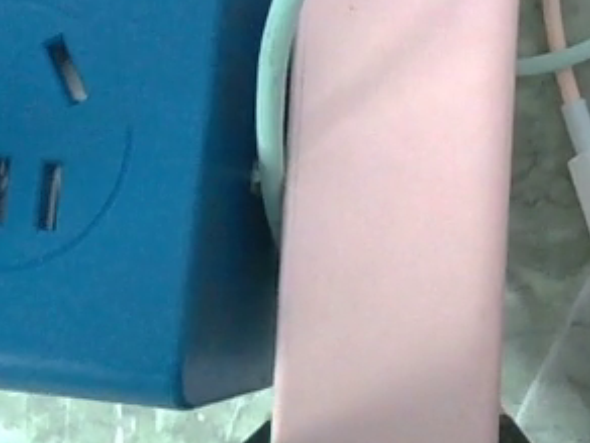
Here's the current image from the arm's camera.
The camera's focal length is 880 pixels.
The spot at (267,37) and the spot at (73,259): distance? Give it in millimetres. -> 33 millimetres
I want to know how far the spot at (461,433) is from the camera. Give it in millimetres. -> 99 millimetres
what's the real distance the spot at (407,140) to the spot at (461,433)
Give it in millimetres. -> 35 millimetres
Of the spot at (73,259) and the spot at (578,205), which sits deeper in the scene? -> the spot at (578,205)
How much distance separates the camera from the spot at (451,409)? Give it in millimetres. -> 100 millimetres
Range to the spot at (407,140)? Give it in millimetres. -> 104 millimetres
